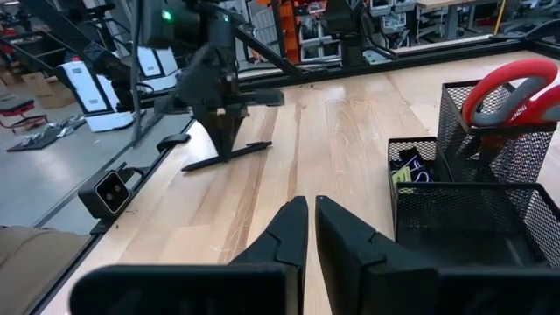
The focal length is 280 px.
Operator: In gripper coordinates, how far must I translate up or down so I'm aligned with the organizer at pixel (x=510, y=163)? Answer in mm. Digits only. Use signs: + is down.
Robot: 23
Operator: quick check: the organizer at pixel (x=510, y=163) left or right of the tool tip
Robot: right
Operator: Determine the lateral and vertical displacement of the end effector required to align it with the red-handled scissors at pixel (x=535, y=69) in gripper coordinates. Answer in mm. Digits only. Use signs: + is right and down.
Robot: 129, -48
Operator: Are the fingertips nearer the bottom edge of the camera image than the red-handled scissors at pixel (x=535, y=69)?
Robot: yes
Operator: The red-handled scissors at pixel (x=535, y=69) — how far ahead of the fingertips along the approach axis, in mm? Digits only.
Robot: 65
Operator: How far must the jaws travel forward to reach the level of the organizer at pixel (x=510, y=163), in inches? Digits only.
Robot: 4.1
